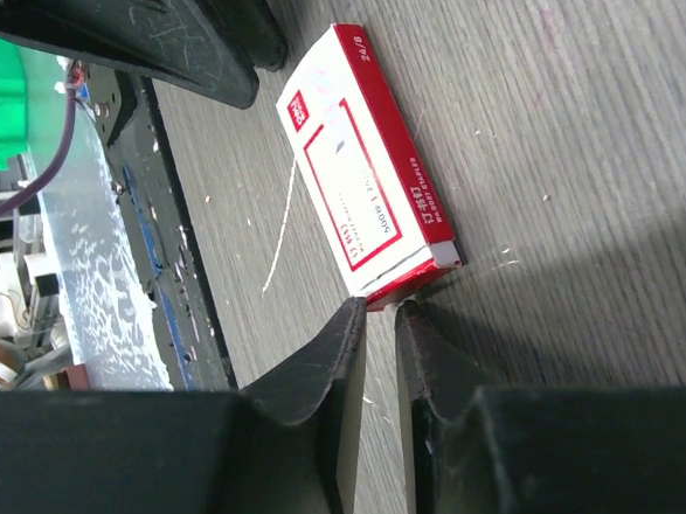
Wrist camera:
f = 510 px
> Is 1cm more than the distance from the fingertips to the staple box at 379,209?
no
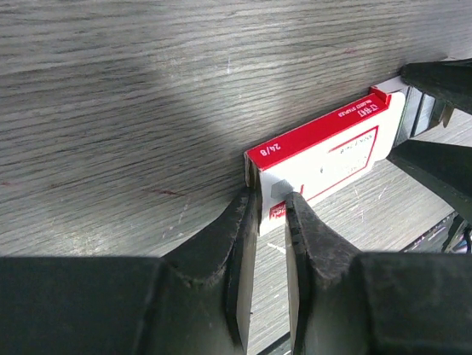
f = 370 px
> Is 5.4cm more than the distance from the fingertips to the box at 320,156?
yes
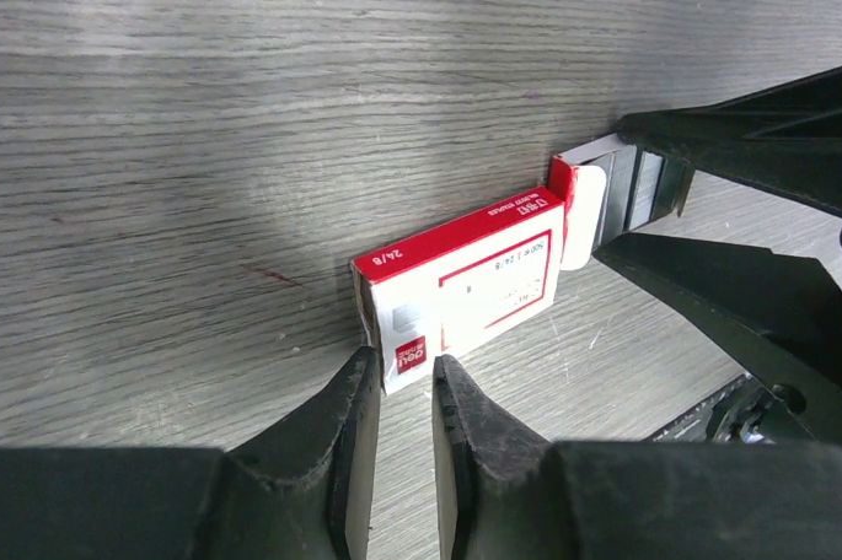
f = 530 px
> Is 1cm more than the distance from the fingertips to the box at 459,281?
no
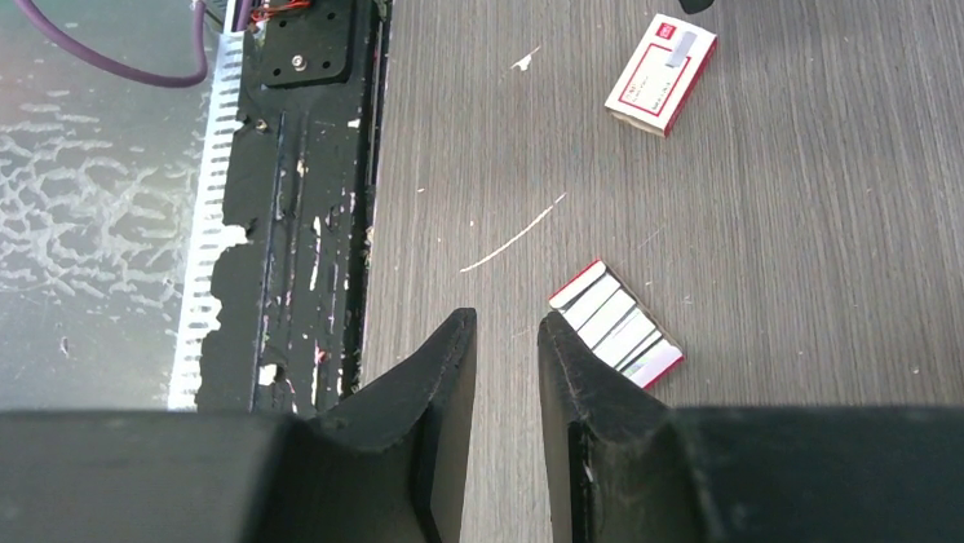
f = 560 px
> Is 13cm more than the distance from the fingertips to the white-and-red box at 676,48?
no
